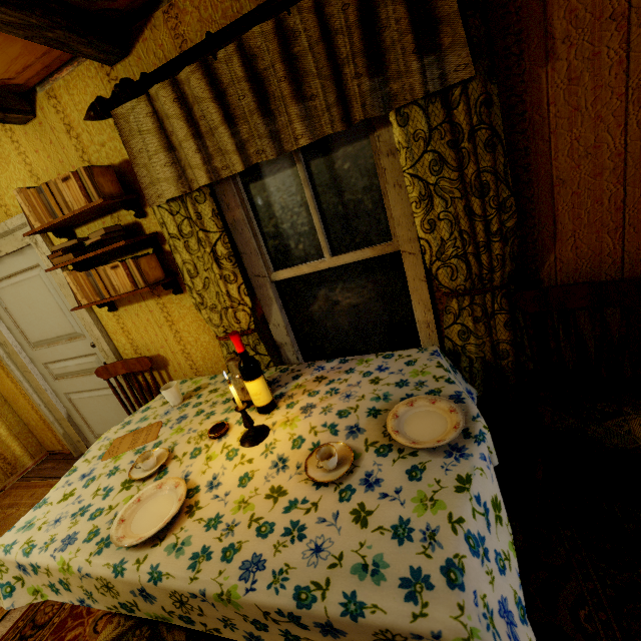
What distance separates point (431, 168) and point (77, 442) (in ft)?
14.5

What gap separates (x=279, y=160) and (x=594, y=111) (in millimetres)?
1450

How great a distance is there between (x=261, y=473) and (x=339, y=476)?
355 mm

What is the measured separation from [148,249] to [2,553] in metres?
1.73

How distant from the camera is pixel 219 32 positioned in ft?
4.62

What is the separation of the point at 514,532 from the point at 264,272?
6.48 ft

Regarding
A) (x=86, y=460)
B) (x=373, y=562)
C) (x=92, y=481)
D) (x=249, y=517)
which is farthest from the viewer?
(x=86, y=460)

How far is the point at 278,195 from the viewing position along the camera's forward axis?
6.21 ft

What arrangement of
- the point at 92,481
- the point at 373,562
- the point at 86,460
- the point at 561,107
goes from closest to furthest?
the point at 373,562
the point at 561,107
the point at 92,481
the point at 86,460

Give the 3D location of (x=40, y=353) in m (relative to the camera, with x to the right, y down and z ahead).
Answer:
(-2.76, 0.32, 3.16)

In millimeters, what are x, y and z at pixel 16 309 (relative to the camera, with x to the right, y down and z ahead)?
(-2823, -98, 2977)

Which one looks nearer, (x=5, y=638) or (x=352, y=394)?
(x=352, y=394)

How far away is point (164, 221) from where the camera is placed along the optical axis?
74.1 inches

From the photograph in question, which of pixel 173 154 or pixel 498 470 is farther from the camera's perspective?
pixel 498 470

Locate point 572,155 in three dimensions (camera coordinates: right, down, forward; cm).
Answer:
(111, -73, 142)

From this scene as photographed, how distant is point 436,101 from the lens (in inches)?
52.8

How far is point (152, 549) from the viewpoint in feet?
3.77

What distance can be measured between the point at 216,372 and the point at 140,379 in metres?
0.83

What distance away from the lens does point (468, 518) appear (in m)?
0.95

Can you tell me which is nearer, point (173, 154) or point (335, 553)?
point (335, 553)

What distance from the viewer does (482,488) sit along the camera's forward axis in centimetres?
104

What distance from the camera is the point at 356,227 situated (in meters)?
1.85

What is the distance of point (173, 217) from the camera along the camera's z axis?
6.16 ft
